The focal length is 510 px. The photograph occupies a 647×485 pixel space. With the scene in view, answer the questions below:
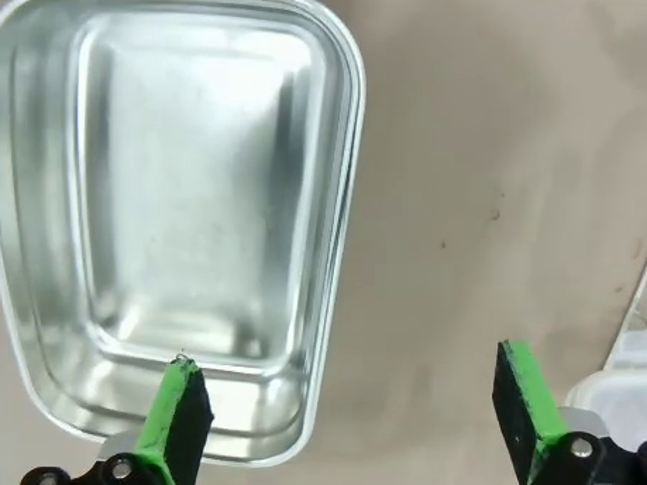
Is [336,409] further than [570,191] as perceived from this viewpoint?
Yes

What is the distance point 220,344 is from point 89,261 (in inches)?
2.95

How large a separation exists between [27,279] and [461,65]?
0.689 feet

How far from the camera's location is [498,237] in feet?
0.696

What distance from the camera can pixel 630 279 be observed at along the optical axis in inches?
8.62

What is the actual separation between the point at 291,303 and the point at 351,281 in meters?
0.029

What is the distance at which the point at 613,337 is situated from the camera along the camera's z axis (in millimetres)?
232

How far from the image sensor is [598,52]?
0.180 meters

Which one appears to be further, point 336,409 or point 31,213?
point 336,409

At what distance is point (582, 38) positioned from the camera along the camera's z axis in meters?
0.178

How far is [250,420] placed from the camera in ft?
0.778

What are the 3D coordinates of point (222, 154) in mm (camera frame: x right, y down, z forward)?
(-42, -36, 204)

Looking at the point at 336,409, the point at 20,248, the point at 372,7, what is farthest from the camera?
the point at 336,409

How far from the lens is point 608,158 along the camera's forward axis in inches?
7.75

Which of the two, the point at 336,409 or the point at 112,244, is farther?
the point at 336,409

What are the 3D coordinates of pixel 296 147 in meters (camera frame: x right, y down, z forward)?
(-0.011, -0.038, 0.201)

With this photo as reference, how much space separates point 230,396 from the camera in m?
0.240

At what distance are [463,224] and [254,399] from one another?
0.128 metres

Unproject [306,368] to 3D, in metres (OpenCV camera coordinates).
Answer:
(-0.008, 0.058, 0.232)

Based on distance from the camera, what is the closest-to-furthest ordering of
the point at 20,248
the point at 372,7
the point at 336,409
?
the point at 372,7
the point at 20,248
the point at 336,409

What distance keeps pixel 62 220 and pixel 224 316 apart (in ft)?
0.293

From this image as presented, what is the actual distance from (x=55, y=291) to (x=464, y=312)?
19.6 centimetres

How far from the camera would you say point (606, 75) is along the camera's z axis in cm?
18.3
